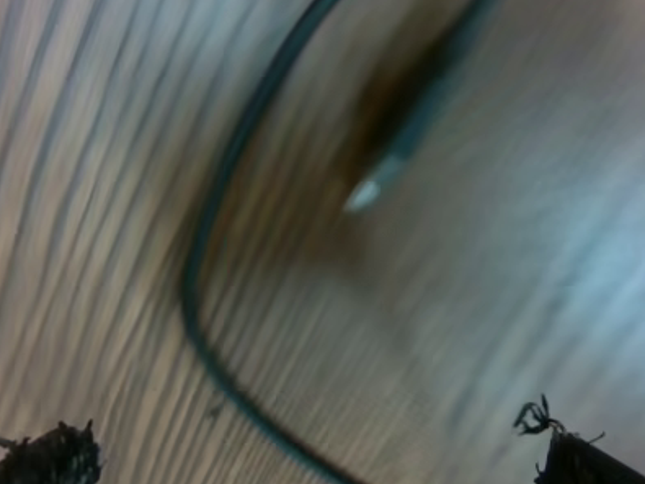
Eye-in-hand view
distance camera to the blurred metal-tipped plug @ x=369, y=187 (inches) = 5
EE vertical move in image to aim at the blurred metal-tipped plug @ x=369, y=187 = up
